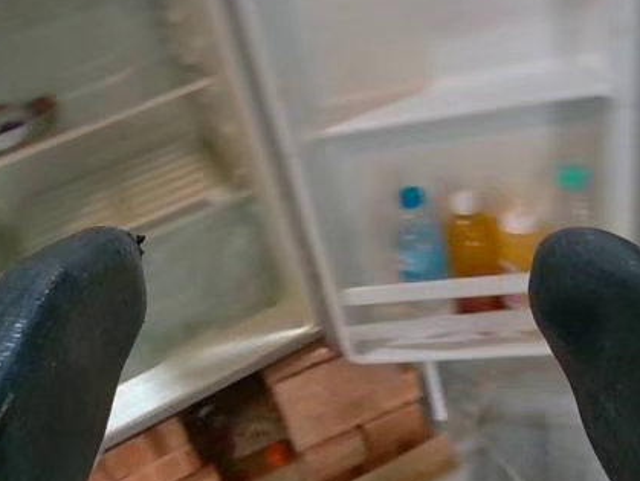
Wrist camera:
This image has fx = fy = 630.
Question: Identify whichever of the lowest door shelf located at x=452, y=301 and the point at x=121, y=263 lies farther from the camera.
Answer: The lowest door shelf located at x=452, y=301.

Question: Can you tell me whether the point at x=77, y=240 or the point at x=504, y=238 is closer to the camera?
Answer: The point at x=77, y=240.

Question: Depth reading at the point at x=127, y=45?
Answer: About 80.6 cm.

Question: Where along the depth axis is the point at x=199, y=435, counting from the camera?
Answer: About 101.4 cm.

